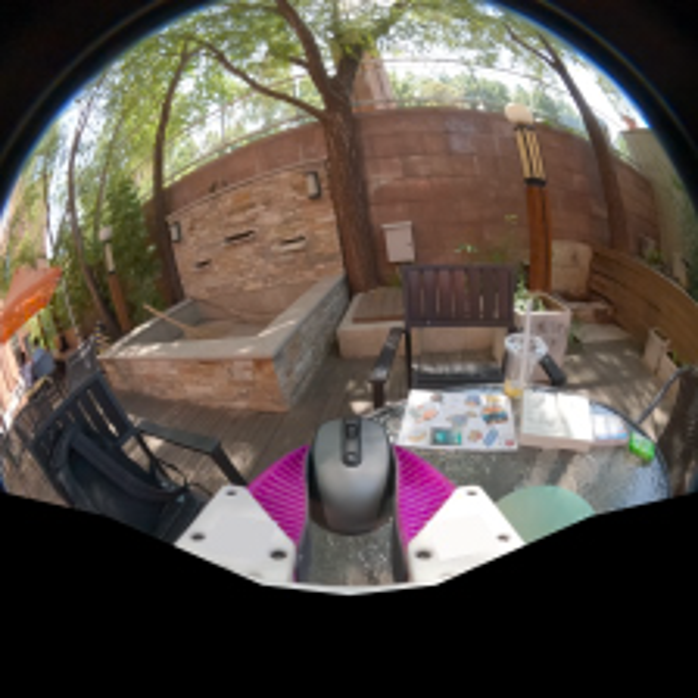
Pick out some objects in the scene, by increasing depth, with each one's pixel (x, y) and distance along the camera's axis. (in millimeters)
1. green object: [537, 512]; 245 mm
2. white book: [546, 419]; 366 mm
3. clear plastic cup: [518, 369]; 445 mm
4. open illustrated book: [478, 415]; 450 mm
5. dark wooden chair: [434, 294]; 1065 mm
6. stone planter: [553, 325]; 1330 mm
7. wooden lamp post: [537, 200]; 1414 mm

